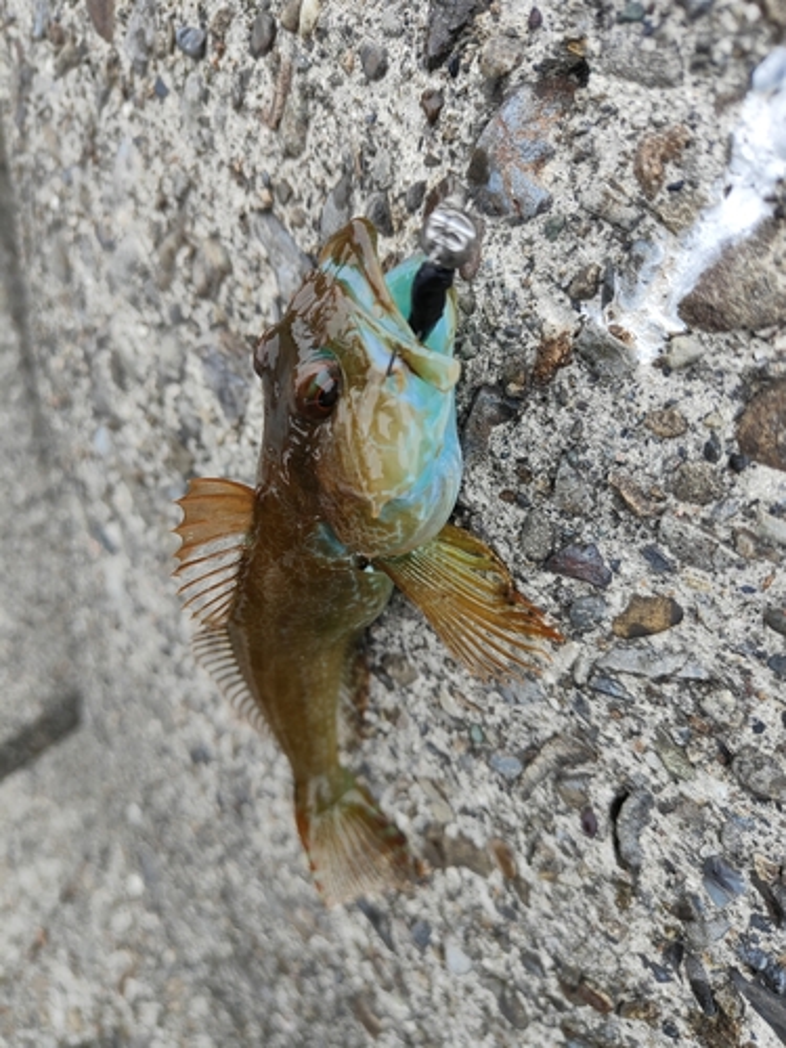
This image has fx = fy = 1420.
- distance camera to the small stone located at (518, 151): 0.204 m
